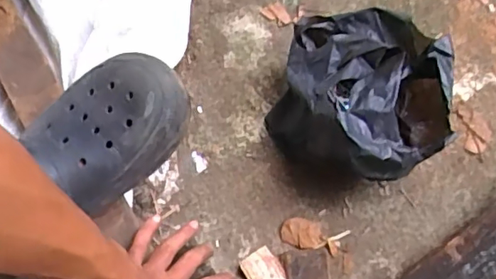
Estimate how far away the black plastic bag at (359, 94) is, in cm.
60.1
